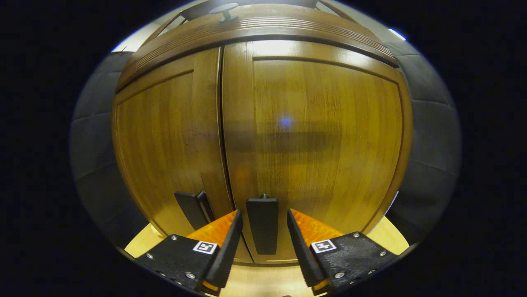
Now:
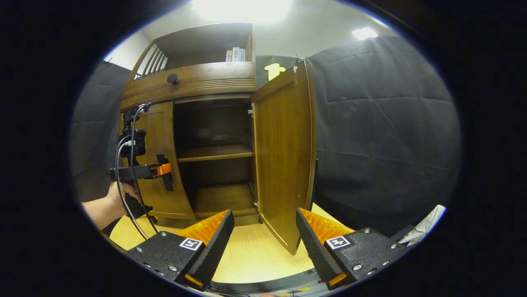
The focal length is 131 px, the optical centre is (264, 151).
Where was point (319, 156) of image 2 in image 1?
hidden
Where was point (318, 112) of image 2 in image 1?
hidden
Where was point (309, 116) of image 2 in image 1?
moved
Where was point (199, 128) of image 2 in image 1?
hidden
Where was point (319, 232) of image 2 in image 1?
on the gripper
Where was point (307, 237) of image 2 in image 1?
on the gripper
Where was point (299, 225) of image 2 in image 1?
on the gripper
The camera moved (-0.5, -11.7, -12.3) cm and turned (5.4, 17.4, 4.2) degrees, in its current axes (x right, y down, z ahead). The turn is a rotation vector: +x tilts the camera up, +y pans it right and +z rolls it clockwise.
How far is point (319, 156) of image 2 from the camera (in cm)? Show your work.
In image 1: hidden, so can't triangulate
Depth by eye ≈ 99.8 cm
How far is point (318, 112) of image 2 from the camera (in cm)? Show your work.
In image 1: hidden, so can't triangulate
Depth by eye ≈ 96.9 cm
